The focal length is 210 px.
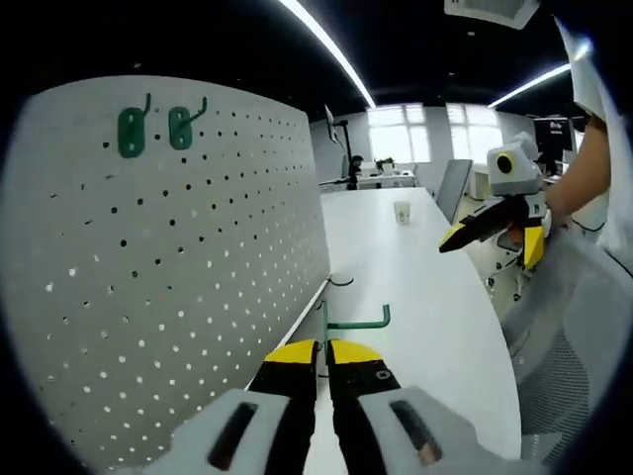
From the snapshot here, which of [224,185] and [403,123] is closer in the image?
[224,185]

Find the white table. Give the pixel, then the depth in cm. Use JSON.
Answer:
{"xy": [415, 297], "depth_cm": 36.5}

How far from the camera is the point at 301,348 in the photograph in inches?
3.67

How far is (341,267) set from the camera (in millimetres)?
530

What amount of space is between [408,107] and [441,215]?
17.876ft

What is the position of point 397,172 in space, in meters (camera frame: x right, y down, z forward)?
(1.441, -1.294, 3.580)

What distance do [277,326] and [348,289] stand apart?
191 millimetres

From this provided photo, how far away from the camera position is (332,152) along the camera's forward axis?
5151 millimetres

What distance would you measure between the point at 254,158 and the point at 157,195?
0.141 meters

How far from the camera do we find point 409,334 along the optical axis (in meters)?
0.281

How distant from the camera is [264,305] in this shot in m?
0.268

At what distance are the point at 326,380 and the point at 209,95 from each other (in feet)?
1.212

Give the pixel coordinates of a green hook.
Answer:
(358, 325)

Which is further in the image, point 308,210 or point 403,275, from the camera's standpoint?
point 403,275

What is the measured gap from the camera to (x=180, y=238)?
0.155 m

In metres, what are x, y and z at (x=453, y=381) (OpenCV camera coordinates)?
(0.169, 0.176, 0.179)

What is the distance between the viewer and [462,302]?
313mm

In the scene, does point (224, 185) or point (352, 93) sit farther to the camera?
point (352, 93)

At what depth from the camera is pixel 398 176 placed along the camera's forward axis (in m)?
3.159
